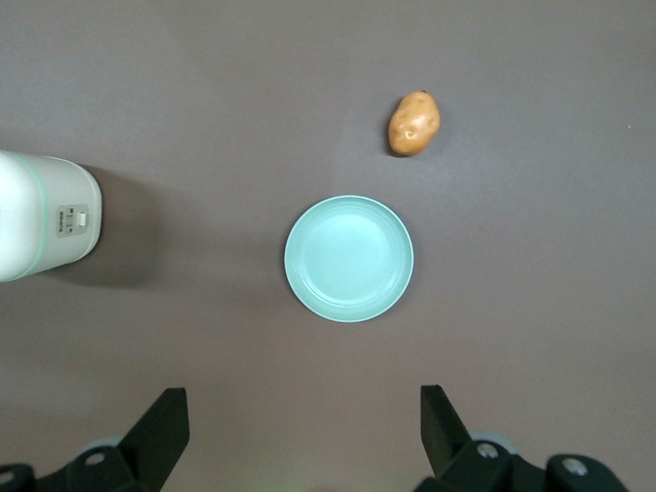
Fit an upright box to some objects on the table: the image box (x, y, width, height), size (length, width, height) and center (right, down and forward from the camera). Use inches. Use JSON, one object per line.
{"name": "turquoise plate", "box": [284, 196, 130, 126], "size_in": [7.6, 7.5, 0.8], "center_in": [1.3, 0.8, 24.5]}

